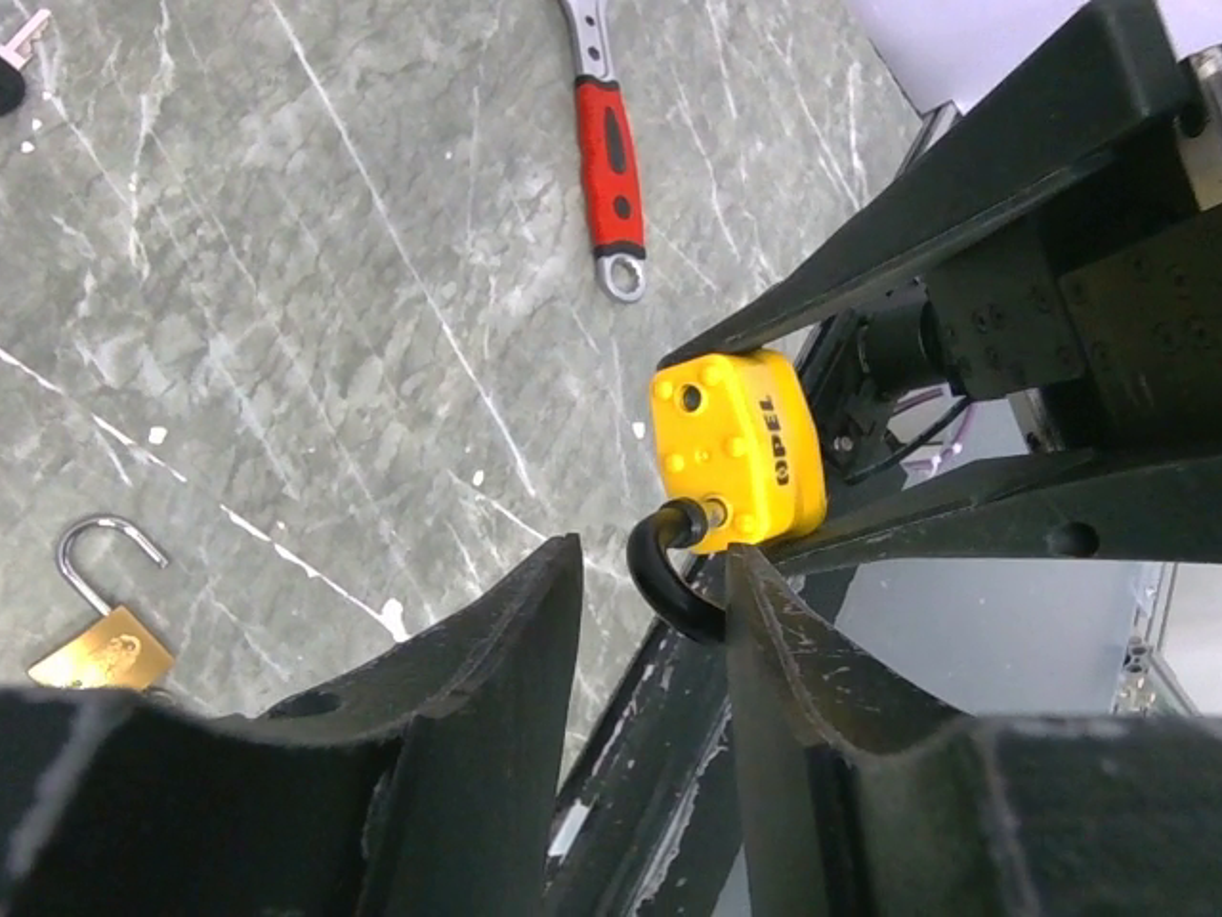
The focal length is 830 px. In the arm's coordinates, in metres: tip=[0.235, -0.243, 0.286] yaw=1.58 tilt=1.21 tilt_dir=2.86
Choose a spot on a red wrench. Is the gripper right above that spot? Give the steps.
Red wrench: at (611, 182)
Where the gripper would land: (645, 561)
Gap right in the image ≈ 0.140 m, ignoring height (the point only appears left of the landing spot because of the viewpoint)
Gap up in the image ≈ 0.250 m
Image right, in the arm's axes = (cos(yaw), sin(yaw)) = (cos(1.58), sin(1.58)) = (-0.009, 1.000)
Image up, in the arm's axes = (-sin(yaw), cos(yaw)) = (-1.000, -0.009)
Move = gap right × image right + gap up × image up = 0.140 × (-0.009, 1.000) + 0.250 × (-1.000, -0.009) = (-0.251, 0.138) m
Goal = tip + move = (0.235, -0.243) + (-0.251, 0.138) = (-0.016, -0.105) m
Distance to move = √((-0.251)² + 0.138²) = 0.286 m
Lined up (within 0.02 m)? 0.286 ≥ 0.02, so no
